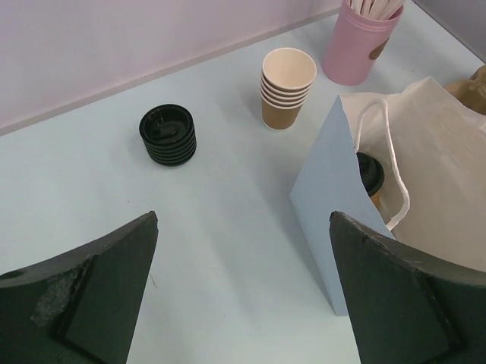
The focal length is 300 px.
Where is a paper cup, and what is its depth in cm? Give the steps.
Pixel: (289, 68)
Opposite edges: (262, 69), (316, 69)
Apparent size = 316 − 262 = 54 px
Actual size ≈ 8.8 cm
Distance = focal length × actual size ÷ apparent size = 300 × 8.8 ÷ 54 = 48.9 cm
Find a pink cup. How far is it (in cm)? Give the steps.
Pixel: (360, 38)
Opposite edges: (333, 32), (382, 49)
Apparent size = √((382 − 333)² + (49 − 32)²) = 52 px
Actual size ≈ 10.0 cm
Distance = focal length × actual size ÷ apparent size = 300 × 10.0 ÷ 52 = 57.7 cm
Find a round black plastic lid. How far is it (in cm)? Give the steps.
Pixel: (372, 172)
Opposite edges: (369, 155), (375, 193)
Apparent size = √((375 − 369)² + (193 − 155)²) = 38 px
Actual size ≈ 5.3 cm
Distance = focal length × actual size ÷ apparent size = 300 × 5.3 ÷ 38 = 41.8 cm
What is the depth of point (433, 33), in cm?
72.6
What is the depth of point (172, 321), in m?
0.437
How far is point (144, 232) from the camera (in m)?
0.131
